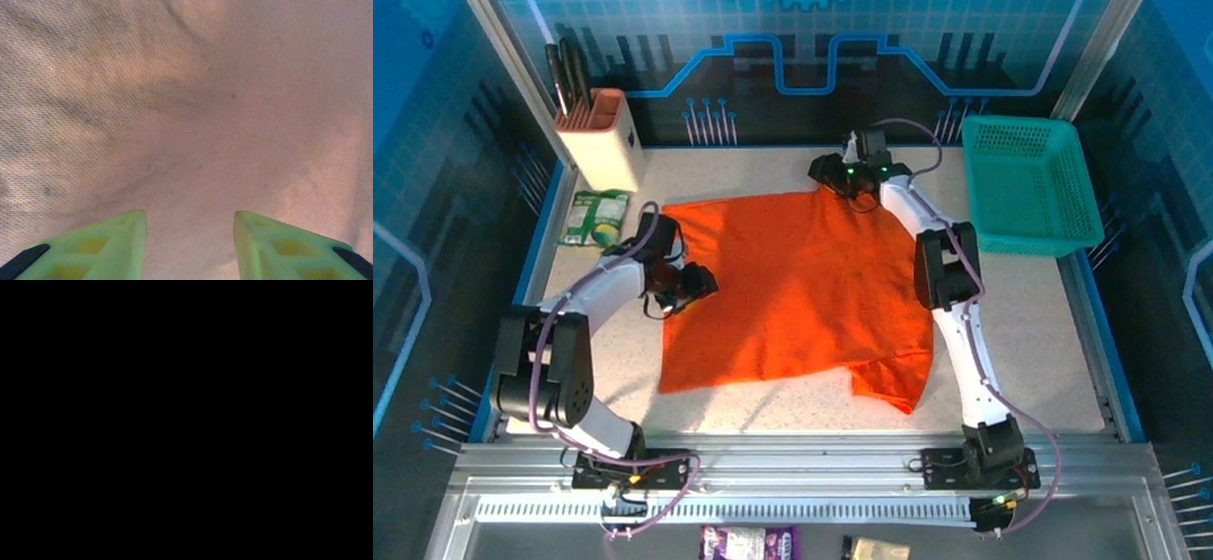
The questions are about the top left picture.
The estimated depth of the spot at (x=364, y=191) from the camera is 24.9 cm.
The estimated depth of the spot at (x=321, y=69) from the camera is 16.9 cm.
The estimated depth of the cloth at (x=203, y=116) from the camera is 13.9 cm.
